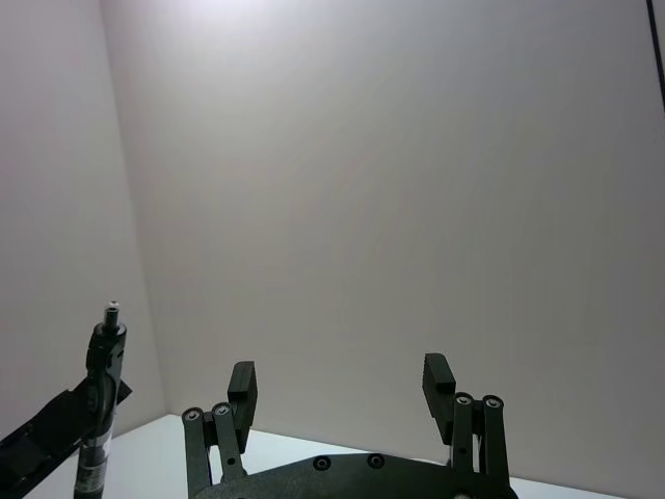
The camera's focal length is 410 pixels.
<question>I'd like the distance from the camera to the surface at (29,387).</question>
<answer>About 26.7 in from the camera.</answer>
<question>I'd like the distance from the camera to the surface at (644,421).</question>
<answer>About 16.0 in from the camera.</answer>
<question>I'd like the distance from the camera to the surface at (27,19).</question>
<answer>About 27.8 in from the camera.</answer>
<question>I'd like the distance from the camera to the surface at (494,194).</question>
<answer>About 18.4 in from the camera.</answer>
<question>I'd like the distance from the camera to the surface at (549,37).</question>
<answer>About 16.3 in from the camera.</answer>
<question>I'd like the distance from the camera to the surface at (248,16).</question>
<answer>About 25.1 in from the camera.</answer>
